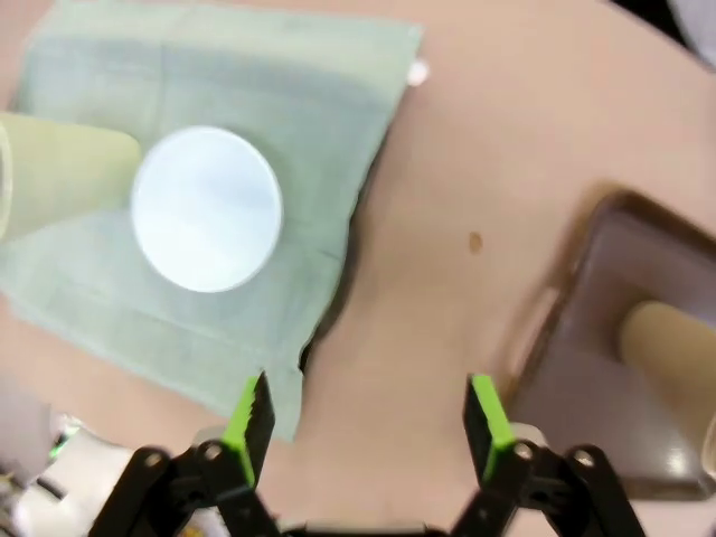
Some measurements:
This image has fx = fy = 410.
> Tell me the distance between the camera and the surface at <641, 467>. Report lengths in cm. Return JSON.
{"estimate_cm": 34.3}
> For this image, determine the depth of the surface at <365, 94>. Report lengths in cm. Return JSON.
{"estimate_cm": 25.9}
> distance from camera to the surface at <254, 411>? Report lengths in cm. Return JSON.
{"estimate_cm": 12.1}
